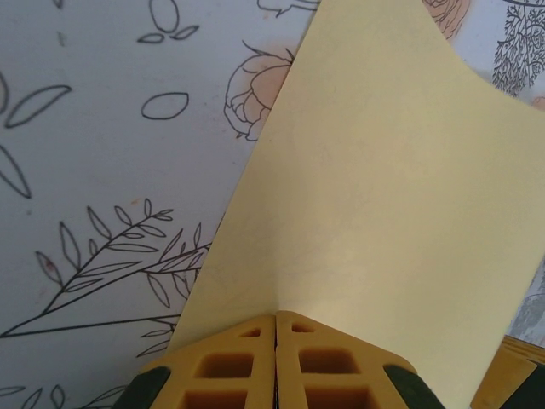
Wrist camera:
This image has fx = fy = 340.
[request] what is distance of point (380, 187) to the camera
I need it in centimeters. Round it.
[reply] 10
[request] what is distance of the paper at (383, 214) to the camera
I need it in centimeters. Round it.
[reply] 10
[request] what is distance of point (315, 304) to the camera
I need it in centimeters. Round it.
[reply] 10
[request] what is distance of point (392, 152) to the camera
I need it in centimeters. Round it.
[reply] 10
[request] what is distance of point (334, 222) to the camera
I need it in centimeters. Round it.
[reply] 9
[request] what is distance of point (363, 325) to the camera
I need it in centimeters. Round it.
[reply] 12
